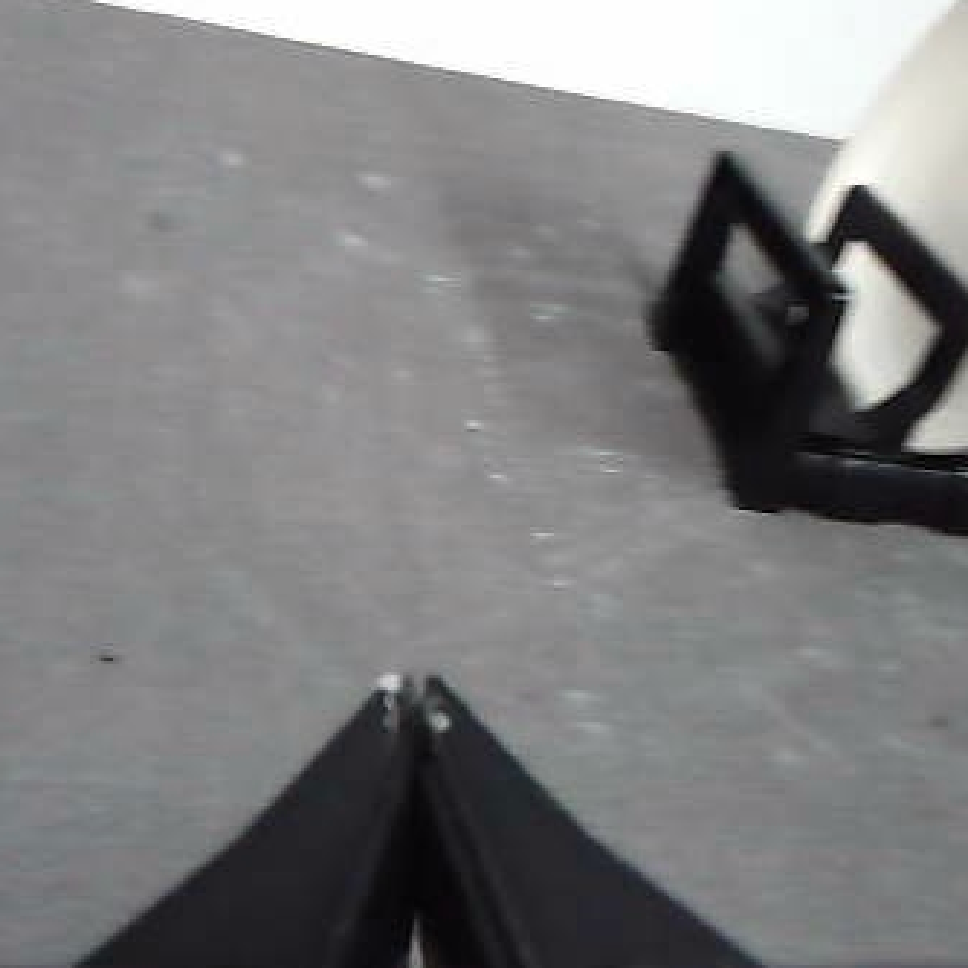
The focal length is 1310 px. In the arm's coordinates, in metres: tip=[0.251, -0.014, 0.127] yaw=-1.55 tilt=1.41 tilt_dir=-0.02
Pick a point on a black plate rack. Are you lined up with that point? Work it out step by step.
Black plate rack: at (827, 352)
Spot straight below the gripper: below the image
Offset right in the image: about 0.146 m
Offset up in the image: about 0.271 m
Image right, in the arm's axes = (cos(yaw), sin(yaw)) = (cos(-1.55), sin(-1.55)) = (0.021, -1.000)
Image up, in the arm's axes = (-sin(yaw), cos(yaw)) = (1.000, 0.021)
Move = offset right * image right + offset up * image up = 0.146 * (0.021, -1.000) + 0.271 * (1.000, 0.021) = (0.274, -0.140) m
Target = tip + move = (0.251, -0.014) + (0.274, -0.140) = (0.525, -0.154) m
Length of the move = sqrt(0.274^2 + (-0.140)^2) = 0.308 m
Lined up (within 0.02 m)? 0.308 >= 0.02, so no
